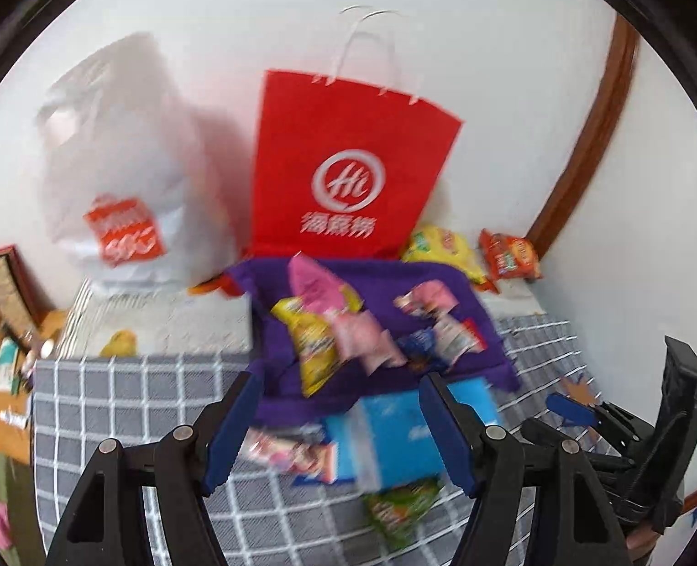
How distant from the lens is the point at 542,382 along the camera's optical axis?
366mm

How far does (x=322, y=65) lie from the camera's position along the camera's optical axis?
11.48 inches

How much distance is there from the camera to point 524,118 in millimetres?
401

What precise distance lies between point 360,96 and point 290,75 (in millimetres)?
75

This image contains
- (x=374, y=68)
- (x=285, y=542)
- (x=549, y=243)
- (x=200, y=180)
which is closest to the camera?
(x=285, y=542)

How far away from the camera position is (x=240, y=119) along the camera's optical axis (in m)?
0.317

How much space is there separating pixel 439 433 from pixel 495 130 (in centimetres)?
53.6

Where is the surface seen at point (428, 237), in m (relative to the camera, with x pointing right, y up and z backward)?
(0.144, 0.083, -0.488)

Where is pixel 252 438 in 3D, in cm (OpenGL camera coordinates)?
(-8.0, -13.0, -19.9)

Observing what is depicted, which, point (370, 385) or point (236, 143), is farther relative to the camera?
point (236, 143)

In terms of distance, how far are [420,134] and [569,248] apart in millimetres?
566

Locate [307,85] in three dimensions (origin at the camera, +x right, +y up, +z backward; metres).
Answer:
(-0.037, 0.196, -0.224)

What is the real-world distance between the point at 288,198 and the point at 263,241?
0.073 meters

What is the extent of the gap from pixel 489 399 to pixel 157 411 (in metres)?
0.353

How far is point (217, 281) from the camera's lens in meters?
0.364

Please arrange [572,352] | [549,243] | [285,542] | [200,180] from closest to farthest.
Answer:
[285,542] → [200,180] → [572,352] → [549,243]

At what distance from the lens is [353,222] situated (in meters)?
0.370

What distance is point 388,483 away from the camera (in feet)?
0.605

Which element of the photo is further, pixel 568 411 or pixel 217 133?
pixel 217 133

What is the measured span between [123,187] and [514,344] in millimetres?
579

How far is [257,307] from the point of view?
1.013 feet

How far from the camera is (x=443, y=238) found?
51.0 centimetres

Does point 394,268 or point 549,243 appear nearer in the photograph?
point 394,268
